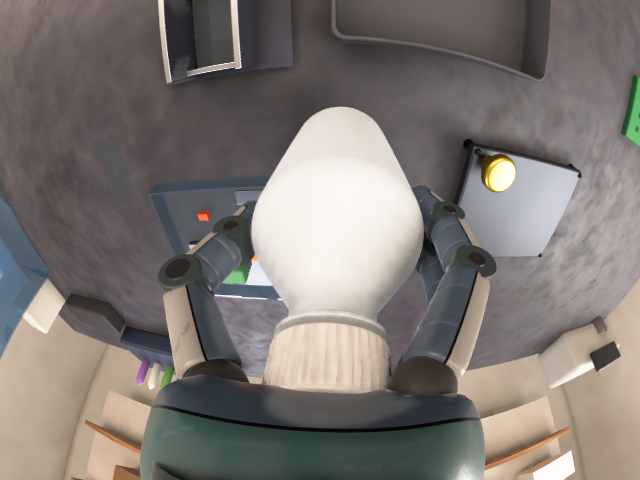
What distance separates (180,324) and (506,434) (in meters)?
2.140

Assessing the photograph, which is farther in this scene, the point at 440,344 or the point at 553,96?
the point at 553,96

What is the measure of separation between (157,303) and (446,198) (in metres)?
0.498

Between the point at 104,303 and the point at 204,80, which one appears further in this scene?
the point at 104,303

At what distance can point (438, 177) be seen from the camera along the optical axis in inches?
9.26

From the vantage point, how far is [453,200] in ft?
0.824

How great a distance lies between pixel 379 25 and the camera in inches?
5.79

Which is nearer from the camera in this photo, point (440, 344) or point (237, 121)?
point (440, 344)

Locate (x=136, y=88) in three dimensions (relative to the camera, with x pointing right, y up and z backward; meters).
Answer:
(-0.182, 0.150, -0.176)

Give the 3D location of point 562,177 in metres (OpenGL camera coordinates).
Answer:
(0.280, 0.072, -0.195)

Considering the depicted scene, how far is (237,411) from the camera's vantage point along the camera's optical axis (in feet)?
0.113

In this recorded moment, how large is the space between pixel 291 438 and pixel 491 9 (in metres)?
0.286

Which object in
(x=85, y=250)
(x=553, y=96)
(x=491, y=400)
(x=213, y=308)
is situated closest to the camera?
(x=213, y=308)

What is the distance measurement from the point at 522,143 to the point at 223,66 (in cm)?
29.4

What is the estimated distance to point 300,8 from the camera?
142 mm

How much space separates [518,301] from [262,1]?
22.52 inches

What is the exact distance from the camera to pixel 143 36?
14.3 centimetres

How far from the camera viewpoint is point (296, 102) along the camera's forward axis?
19.6 cm

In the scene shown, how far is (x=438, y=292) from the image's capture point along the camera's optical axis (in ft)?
0.212

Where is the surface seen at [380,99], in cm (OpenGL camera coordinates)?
(5.1, 12.0, -19.1)

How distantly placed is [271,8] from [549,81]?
272 mm

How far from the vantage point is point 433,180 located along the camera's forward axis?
0.781 ft

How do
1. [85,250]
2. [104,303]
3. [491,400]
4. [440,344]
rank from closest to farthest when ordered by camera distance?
[440,344] < [85,250] < [104,303] < [491,400]
